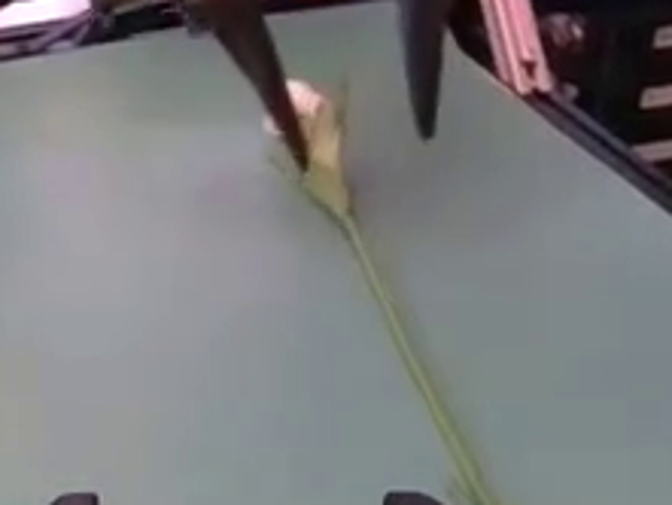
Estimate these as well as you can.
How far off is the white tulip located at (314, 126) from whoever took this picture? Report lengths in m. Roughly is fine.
roughly 0.49 metres
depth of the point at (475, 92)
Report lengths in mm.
roughly 585 millimetres
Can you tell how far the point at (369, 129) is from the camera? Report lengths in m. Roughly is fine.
roughly 0.54 metres
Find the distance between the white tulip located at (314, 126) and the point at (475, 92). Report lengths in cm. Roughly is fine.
roughly 13 centimetres
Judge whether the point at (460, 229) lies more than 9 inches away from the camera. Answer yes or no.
yes
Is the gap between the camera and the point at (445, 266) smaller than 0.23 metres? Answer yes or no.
no
